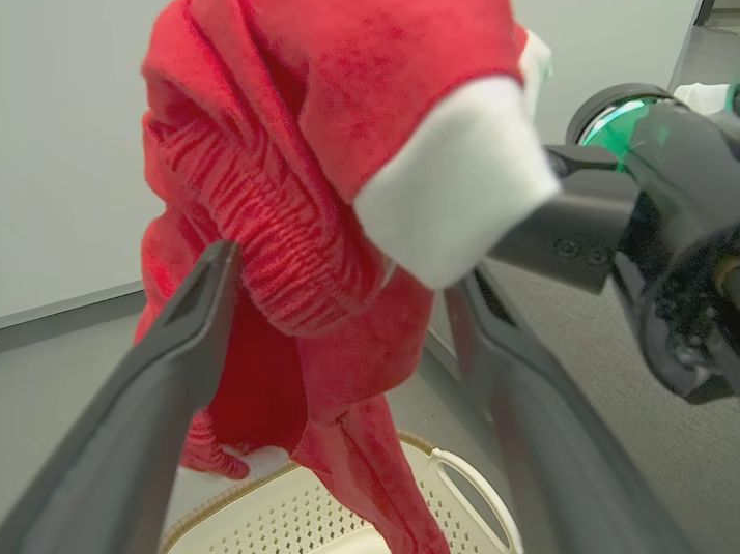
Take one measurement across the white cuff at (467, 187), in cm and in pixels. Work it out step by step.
True size ~ 2.0 cm
Endpoints: (416, 130), (506, 231)
Size in pixels = sqrt((506 - 416)**2 + (231 - 130)**2) = 135 px
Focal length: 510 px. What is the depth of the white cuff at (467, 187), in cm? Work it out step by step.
Depth = focal length * true size / size in pixels = 510 * 2.0 / 135 = 7.6 cm
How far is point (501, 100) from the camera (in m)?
0.07
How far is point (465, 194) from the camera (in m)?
0.08
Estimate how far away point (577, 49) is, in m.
1.08
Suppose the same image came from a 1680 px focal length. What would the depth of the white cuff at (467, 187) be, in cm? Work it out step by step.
Depth = focal length * true size / size in pixels = 1680 * 2.0 / 135 = 24.9 cm
